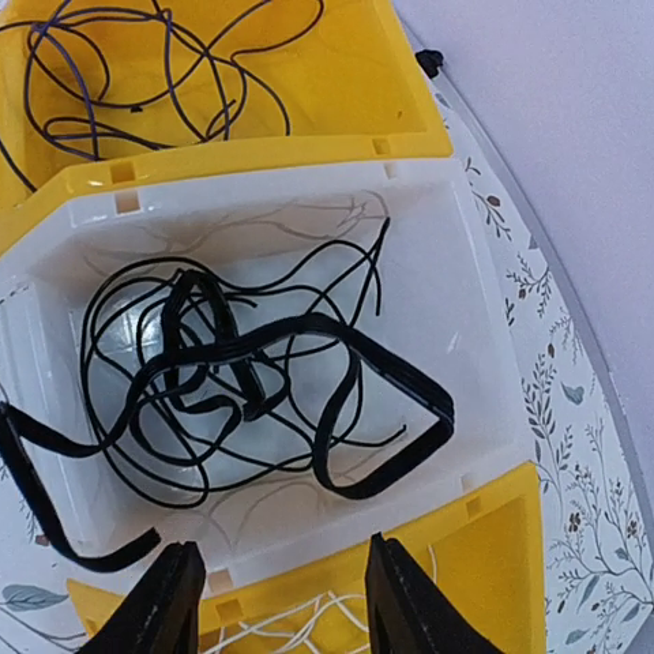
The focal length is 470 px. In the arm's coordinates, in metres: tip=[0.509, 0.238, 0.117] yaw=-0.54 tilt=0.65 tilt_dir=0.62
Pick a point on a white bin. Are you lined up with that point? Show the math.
White bin: at (311, 523)
Going straight down, the gripper lands at: (209, 480)
Offset right in the image ~ 0.021 m
Offset up in the image ~ -0.002 m
Image right, in the arm's axes = (cos(yaw), sin(yaw)) = (cos(-0.54), sin(-0.54)) = (0.858, -0.514)
Image up, in the arm's axes = (-sin(yaw), cos(yaw)) = (0.514, 0.858)
Move = offset right * image right + offset up * image up = 0.021 * (0.858, -0.514) + (-0.002) * (0.514, 0.858) = (0.017, -0.013) m
Goal = tip + move = (0.509, 0.238) + (0.017, -0.013) = (0.526, 0.225) m
Length of the move = sqrt(0.017**2 + (-0.013)**2) = 0.021 m
Lined up (within 0.02 m)? 0.021 >= 0.02, so no
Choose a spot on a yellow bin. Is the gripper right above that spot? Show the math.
Yellow bin: at (484, 538)
Going straight down, the gripper lands at: (209, 480)
Offset right in the image ~ 0.103 m
Offset up in the image ~ -0.027 m
Image right, in the arm's axes = (cos(yaw), sin(yaw)) = (cos(-0.54), sin(-0.54)) = (0.858, -0.514)
Image up, in the arm's axes = (-sin(yaw), cos(yaw)) = (0.514, 0.858)
Move = offset right * image right + offset up * image up = 0.103 * (0.858, -0.514) + (-0.027) * (0.514, 0.858) = (0.074, -0.076) m
Goal = tip + move = (0.509, 0.238) + (0.074, -0.076) = (0.583, 0.162) m
Length of the move = sqrt(0.074**2 + (-0.076)**2) = 0.106 m
Lined up (within 0.02 m)? 0.106 >= 0.02, so no
